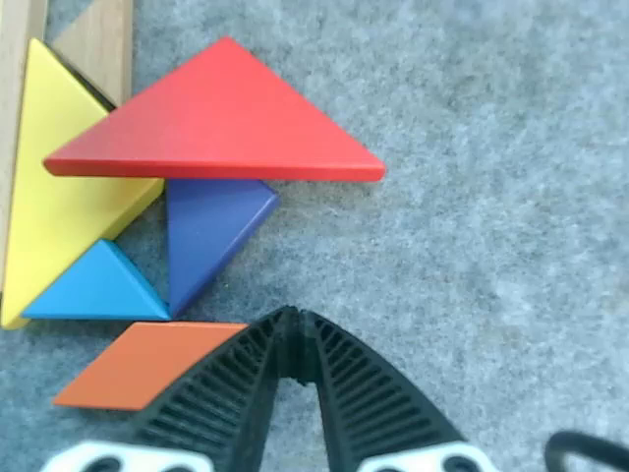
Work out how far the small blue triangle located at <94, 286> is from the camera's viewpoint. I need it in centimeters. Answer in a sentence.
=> Along the camera's viewing axis, the small blue triangle located at <94, 286> is 13.3 centimeters out.
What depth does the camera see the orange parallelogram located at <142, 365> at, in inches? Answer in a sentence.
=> The depth of the orange parallelogram located at <142, 365> is 5.0 inches.
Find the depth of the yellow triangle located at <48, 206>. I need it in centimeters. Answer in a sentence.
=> The yellow triangle located at <48, 206> is at a depth of 13.8 centimeters.
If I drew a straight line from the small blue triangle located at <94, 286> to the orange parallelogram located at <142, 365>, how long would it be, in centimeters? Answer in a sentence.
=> The small blue triangle located at <94, 286> and the orange parallelogram located at <142, 365> are 2.8 centimeters apart.
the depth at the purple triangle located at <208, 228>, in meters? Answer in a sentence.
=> The depth of the purple triangle located at <208, 228> is 0.132 meters.
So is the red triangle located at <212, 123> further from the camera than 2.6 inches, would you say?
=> Yes
